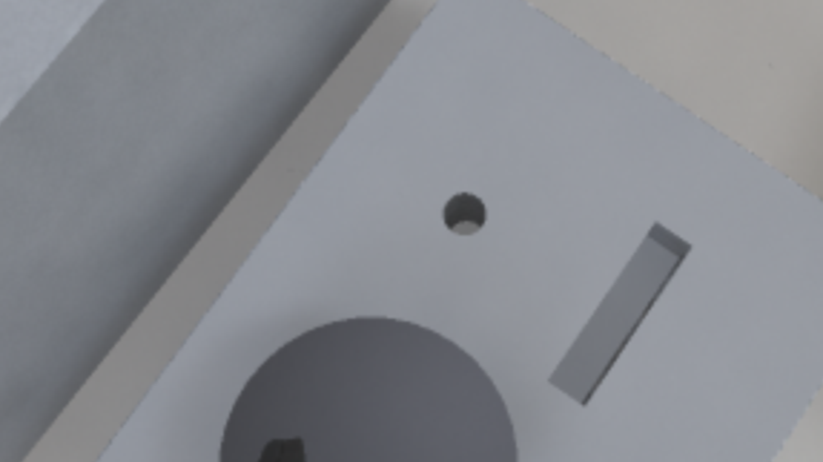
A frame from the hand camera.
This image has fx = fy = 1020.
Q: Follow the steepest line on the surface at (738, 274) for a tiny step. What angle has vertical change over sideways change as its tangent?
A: 0 deg
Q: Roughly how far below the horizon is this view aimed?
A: 79 deg
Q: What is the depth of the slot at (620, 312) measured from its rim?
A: 0.5 inches
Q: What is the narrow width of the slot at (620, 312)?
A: 0.3 inches
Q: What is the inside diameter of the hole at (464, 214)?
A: 0.3 inches
